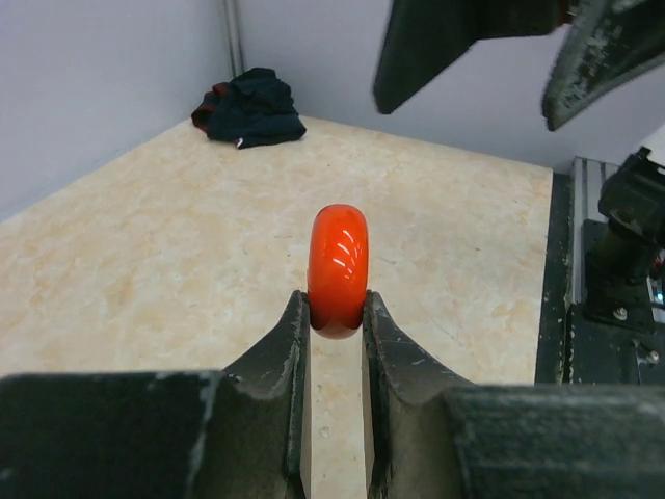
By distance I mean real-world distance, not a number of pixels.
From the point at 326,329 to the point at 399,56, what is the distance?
4.47 inches

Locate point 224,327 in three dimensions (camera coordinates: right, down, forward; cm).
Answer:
(-12.0, 8.3, 43.2)

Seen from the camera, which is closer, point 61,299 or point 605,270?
point 61,299

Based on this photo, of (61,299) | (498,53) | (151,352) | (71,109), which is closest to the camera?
(151,352)

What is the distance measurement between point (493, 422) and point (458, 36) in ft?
0.64

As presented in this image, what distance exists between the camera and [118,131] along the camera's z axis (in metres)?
0.70

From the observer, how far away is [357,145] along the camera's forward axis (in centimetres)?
76.1

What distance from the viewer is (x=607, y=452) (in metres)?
0.03

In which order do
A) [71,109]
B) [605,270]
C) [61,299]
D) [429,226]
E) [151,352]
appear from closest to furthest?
[151,352] → [61,299] → [605,270] → [429,226] → [71,109]

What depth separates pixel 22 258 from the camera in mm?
506

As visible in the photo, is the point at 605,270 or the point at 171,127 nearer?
the point at 605,270

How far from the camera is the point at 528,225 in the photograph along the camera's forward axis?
583 millimetres

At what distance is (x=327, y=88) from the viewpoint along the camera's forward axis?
848mm

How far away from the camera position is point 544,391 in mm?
34

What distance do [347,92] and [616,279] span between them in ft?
1.94

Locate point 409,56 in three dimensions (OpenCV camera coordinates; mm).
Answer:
(30, -81, 169)

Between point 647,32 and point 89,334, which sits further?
point 89,334

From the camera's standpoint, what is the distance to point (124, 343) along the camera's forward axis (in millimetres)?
413

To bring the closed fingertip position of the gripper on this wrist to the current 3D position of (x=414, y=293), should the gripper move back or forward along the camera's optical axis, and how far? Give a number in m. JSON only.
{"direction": "forward", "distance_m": 0.327}

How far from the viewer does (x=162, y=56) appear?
735mm

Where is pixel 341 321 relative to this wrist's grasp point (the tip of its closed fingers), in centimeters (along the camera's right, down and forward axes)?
(0.0, 0.4, -1.9)

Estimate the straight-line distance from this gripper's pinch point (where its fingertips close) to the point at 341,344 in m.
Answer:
0.28

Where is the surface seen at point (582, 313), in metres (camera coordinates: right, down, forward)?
(0.276, 0.071, 0.454)

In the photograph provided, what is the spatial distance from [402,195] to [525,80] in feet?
1.01

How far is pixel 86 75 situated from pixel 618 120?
862mm

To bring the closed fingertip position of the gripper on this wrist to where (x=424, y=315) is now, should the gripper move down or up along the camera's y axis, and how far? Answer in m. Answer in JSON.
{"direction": "down", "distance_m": 0.053}

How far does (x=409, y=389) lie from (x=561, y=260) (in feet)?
1.80
